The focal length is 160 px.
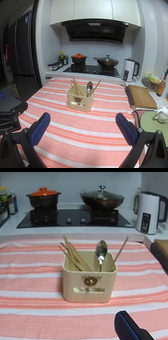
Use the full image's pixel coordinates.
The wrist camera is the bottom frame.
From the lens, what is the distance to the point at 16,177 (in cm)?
118.4

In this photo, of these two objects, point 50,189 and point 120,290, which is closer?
point 120,290

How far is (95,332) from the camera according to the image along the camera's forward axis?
413 millimetres

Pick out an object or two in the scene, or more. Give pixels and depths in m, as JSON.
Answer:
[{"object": "metal spoon", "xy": [100, 253], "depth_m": 0.543}, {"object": "cream utensil holder", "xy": [88, 277], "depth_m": 0.458}]

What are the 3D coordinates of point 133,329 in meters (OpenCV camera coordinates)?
(0.033, 0.045, 0.089)

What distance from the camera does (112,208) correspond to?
1.070 m

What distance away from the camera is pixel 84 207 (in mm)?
1371

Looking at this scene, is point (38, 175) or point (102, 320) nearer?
point (102, 320)

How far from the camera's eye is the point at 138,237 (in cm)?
92.8

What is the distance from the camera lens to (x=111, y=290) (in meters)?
0.498

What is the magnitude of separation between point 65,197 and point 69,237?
63.0 centimetres

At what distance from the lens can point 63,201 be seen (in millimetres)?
1363

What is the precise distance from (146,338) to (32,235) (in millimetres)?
859

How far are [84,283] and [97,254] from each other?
126 mm

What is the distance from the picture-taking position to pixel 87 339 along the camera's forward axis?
1.280ft

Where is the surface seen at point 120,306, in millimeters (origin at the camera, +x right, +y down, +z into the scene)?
(127, 165, 502)

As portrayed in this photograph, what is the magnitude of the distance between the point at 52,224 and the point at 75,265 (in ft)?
1.755
